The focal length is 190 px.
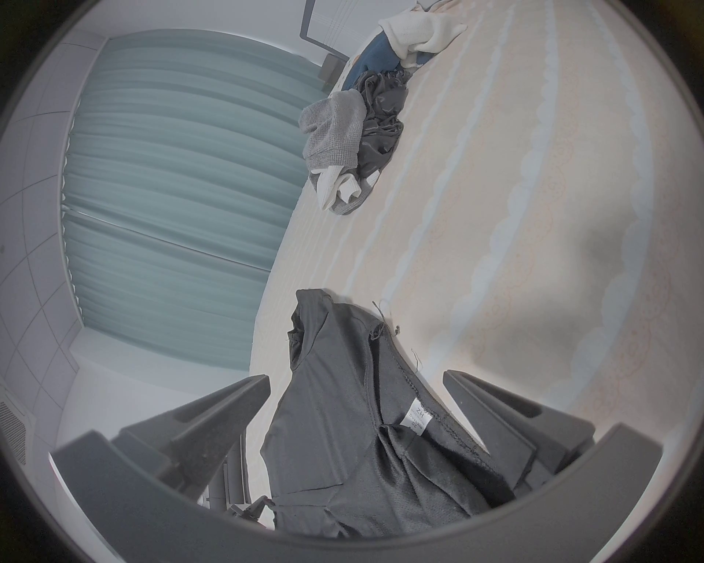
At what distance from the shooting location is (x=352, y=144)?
232 millimetres

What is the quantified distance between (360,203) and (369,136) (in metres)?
0.104

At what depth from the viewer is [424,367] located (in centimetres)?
13.2

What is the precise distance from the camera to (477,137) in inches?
5.01

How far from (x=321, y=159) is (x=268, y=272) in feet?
5.159

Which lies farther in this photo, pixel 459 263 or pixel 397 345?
pixel 397 345

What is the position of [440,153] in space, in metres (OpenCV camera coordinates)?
(0.095, -0.137, 0.168)

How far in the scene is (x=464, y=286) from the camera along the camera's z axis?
12.1 cm

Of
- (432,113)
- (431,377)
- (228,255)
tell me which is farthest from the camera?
(228,255)

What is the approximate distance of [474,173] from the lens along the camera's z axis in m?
0.129

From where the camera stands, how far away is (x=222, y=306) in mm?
1676

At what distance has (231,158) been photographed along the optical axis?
108.6cm

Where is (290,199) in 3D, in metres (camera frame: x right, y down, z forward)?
(-0.479, -0.648, 1.394)

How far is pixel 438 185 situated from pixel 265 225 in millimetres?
1534

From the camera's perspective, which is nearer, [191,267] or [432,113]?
[432,113]

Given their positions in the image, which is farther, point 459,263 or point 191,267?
point 191,267

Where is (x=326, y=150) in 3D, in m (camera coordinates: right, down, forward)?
(-0.035, -0.187, 0.237)

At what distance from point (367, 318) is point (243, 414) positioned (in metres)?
0.144

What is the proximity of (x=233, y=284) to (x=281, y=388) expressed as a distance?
4.987ft

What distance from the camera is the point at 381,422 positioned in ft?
0.460

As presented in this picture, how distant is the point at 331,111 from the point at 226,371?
9.427 ft

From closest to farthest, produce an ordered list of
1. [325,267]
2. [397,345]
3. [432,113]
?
[397,345] → [432,113] → [325,267]

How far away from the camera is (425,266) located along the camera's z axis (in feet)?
0.513
